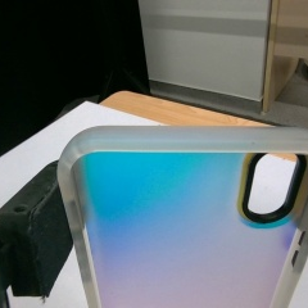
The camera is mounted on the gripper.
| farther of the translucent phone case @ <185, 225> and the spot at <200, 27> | the spot at <200, 27> |
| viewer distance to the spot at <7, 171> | 44.8 centimeters |
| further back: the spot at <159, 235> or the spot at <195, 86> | the spot at <195, 86> |
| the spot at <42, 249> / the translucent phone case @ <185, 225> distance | 3.7 centimeters |
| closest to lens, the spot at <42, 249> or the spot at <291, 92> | the spot at <42, 249> |
